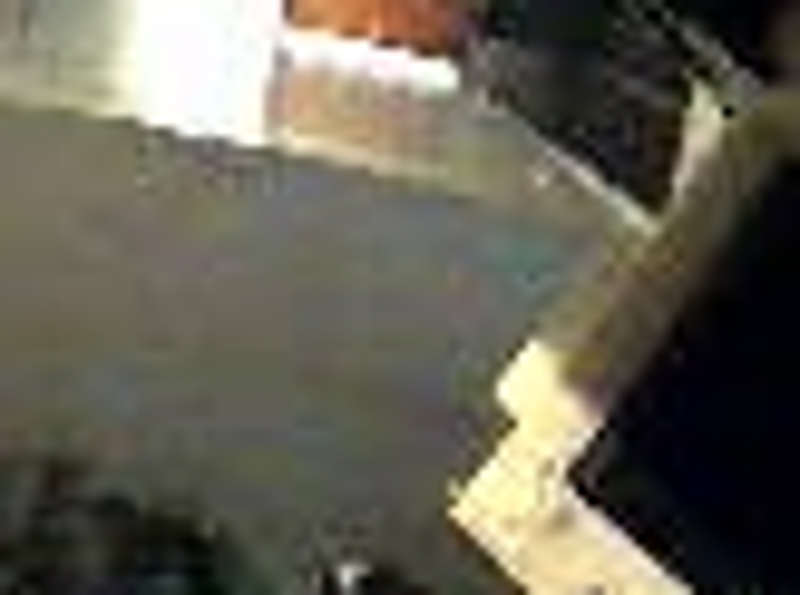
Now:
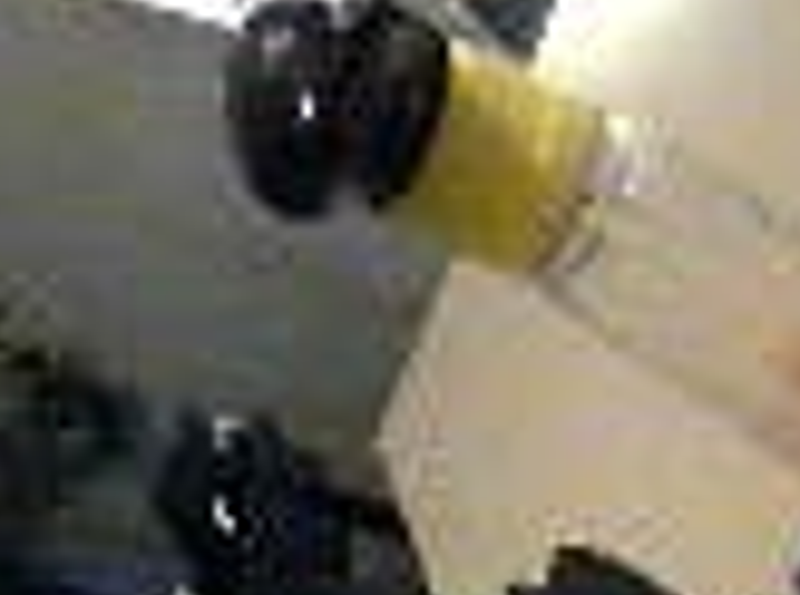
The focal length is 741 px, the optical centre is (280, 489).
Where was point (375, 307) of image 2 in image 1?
[457, 425]
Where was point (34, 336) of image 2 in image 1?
[122, 487]
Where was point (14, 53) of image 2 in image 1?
[77, 199]
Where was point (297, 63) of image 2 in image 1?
moved
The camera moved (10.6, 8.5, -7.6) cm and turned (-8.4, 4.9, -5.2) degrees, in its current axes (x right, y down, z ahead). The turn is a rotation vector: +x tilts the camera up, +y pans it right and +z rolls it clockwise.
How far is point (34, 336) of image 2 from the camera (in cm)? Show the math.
In image 1: (122, 487)
Lens distortion: too large to triangulate
Estimated depth ≈ 216.8 cm
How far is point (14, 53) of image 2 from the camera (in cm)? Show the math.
In image 1: (77, 199)
Lens distortion: too large to triangulate
Estimated depth ≈ 166.5 cm
